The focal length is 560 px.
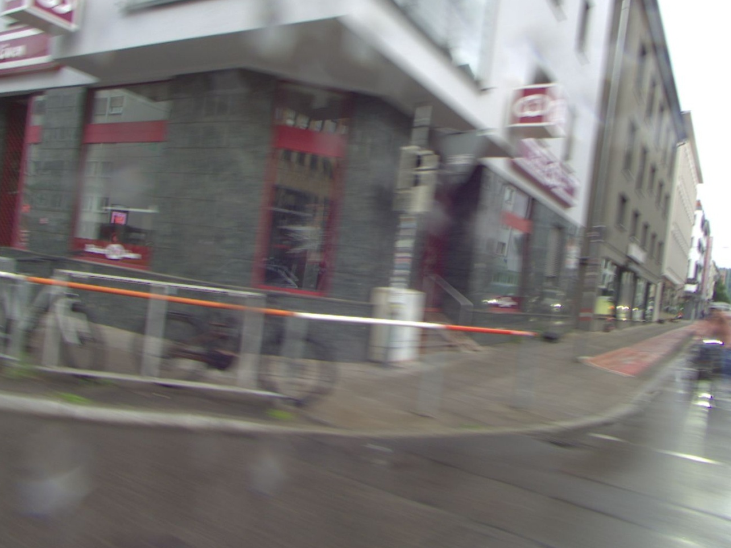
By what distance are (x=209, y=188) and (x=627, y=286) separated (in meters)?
24.5

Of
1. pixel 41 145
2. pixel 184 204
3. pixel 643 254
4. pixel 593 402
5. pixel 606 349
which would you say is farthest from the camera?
pixel 643 254

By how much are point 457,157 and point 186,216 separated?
13.1 feet

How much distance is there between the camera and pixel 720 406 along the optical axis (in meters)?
10.1

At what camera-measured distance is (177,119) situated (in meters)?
8.51

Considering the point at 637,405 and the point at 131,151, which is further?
the point at 131,151

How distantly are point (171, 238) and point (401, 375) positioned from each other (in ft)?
12.9

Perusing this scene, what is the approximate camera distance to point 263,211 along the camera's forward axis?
794cm

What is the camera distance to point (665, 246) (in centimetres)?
3792

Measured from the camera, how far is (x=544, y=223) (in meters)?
15.0

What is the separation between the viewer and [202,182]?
26.8ft

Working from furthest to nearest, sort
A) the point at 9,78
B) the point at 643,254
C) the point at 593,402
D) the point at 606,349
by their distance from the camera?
the point at 643,254 > the point at 606,349 > the point at 9,78 > the point at 593,402

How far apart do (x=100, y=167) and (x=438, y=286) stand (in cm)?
686

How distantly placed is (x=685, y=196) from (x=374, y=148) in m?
44.5

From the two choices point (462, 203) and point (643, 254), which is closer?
point (462, 203)

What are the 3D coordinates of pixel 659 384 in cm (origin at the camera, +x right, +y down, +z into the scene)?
(593, 214, 1104)

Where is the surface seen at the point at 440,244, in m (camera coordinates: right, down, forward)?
(1.58, -0.59, 11.75)

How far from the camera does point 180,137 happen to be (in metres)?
8.48

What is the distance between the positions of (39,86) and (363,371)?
8312 millimetres

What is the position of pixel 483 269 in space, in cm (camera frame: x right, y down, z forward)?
(254, -10, 1191)

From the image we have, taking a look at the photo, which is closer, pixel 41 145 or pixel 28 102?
pixel 41 145

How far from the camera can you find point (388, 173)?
849cm

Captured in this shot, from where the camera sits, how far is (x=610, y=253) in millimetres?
22315
